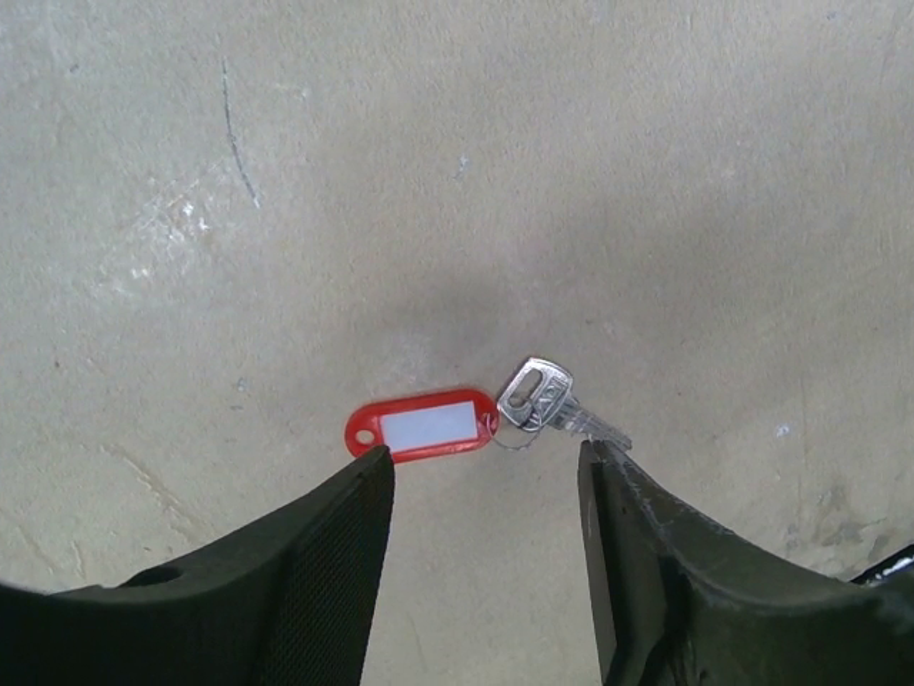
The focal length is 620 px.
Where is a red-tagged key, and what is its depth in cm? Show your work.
Position in the image: (427, 425)
Opposite edges: (346, 439), (497, 414)
Size in the image = √((497 − 346)² + (439 − 414)²) = 153 px
Real size ≈ 4.8 cm
Depth = focal length × real size / size in the image = 620 × 4.8 / 153 = 19.5 cm
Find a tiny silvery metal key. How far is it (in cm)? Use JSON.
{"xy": [537, 403], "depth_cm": 20.4}
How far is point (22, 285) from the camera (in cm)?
15.8
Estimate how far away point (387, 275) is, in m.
0.178
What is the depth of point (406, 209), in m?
0.172
